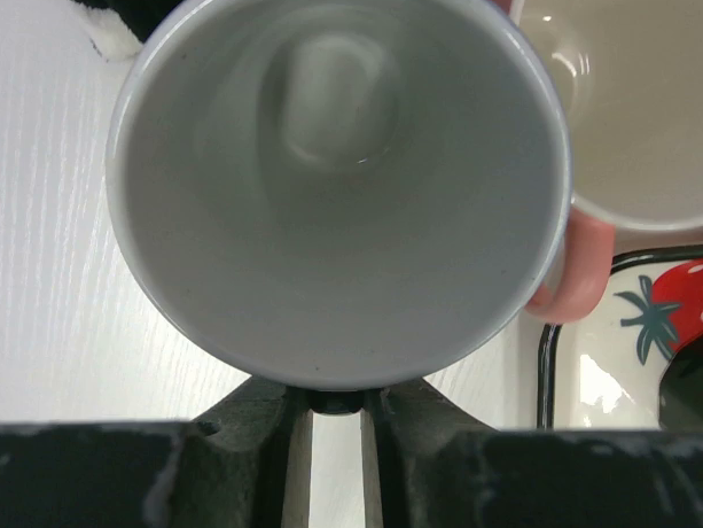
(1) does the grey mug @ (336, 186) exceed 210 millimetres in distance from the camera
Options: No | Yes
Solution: No
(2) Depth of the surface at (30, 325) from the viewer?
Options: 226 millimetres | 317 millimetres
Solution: 226 millimetres
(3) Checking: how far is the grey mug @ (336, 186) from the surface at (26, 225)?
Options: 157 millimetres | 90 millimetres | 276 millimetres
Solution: 157 millimetres
